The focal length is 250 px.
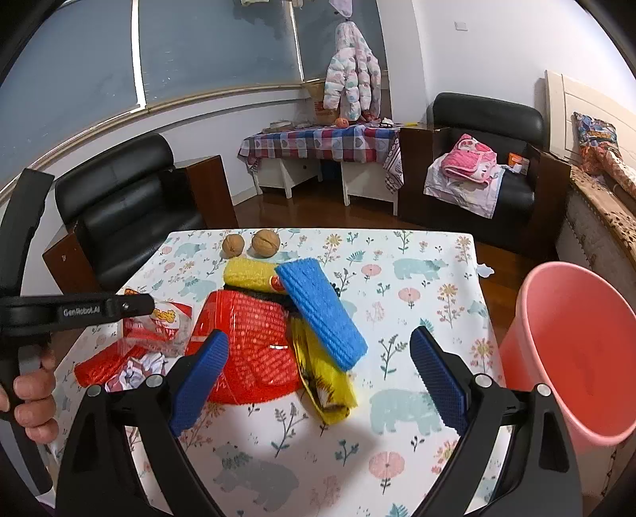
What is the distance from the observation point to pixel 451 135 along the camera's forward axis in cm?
122.0

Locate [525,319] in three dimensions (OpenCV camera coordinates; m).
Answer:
(0.164, 0.046, 0.139)

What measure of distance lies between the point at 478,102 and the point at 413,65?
21.04 inches

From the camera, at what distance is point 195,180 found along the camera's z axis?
0.905 meters

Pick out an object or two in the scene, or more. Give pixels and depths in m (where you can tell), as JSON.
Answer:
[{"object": "yellow wrapper", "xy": [329, 382], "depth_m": 0.151}, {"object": "blue foam sleeve", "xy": [321, 313], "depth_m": 0.165}, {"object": "bear-print table", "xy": [417, 278], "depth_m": 0.257}, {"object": "checked-cloth side table", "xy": [318, 139], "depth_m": 1.401}, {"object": "pink bucket", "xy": [572, 357]}, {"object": "yellow foam sleeve", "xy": [248, 272], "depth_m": 0.205}]

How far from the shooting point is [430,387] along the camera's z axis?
0.275 feet

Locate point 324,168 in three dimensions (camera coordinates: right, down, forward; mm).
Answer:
(50, -839, 2076)

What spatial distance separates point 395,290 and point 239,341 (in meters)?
0.166

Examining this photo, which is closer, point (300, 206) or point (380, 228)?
point (380, 228)

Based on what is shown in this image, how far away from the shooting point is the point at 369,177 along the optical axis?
1.413 m

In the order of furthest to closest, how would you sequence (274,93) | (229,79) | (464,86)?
1. (274,93)
2. (229,79)
3. (464,86)

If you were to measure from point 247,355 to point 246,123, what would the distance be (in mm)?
2082

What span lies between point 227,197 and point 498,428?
1.184 meters

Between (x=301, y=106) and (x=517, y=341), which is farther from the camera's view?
(x=301, y=106)

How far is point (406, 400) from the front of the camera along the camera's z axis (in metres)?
0.153

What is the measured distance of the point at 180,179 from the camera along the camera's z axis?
3.056 feet

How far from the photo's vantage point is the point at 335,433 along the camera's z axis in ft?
0.461

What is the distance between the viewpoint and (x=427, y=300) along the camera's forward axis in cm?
23.1
